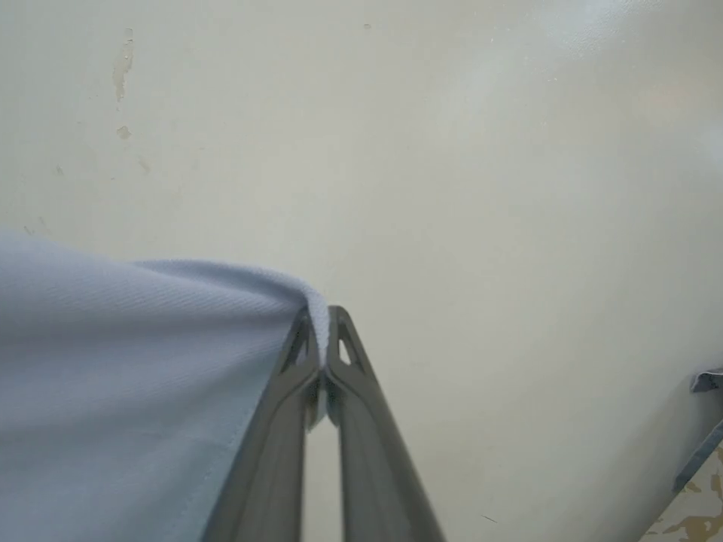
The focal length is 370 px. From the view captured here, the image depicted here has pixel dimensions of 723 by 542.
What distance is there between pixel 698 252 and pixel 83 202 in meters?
0.90

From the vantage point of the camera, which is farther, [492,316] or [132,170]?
[492,316]

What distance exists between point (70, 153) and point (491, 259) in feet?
1.95

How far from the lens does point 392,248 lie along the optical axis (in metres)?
0.53

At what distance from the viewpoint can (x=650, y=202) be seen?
57.2cm

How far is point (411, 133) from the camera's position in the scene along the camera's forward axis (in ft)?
1.67

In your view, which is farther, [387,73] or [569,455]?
[569,455]

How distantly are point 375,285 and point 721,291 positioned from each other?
1.838 ft

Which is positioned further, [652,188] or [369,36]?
[652,188]

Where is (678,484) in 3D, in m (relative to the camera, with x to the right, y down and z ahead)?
(0.555, 0.374, 0.674)

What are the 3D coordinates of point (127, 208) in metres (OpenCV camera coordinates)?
(-0.315, -0.085, 0.470)

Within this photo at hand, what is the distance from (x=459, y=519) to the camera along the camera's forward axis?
2.058ft

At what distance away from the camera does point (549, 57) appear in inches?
20.23

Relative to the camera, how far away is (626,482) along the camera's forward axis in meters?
0.67

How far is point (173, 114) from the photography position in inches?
18.27

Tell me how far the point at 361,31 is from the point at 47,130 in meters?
0.43

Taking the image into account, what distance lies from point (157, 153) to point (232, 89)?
0.434ft

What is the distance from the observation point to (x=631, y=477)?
0.67 metres

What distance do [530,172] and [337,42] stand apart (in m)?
0.32

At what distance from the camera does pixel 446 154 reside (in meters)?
0.52

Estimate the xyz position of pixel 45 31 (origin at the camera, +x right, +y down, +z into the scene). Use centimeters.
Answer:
(-40.1, -30.7, 41.8)
